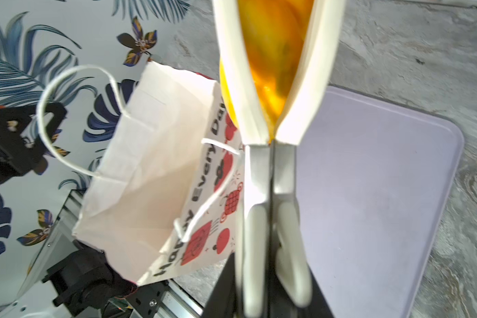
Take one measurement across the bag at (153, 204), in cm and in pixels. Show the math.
Physical size ≈ 23.7 cm
Edge pixels: (145, 68), (159, 280)
Apparent size = √((159 - 145)² + (280 - 68)²) = 212 px
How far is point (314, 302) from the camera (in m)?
0.059
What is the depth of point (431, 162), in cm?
39.2
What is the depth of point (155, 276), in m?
0.226
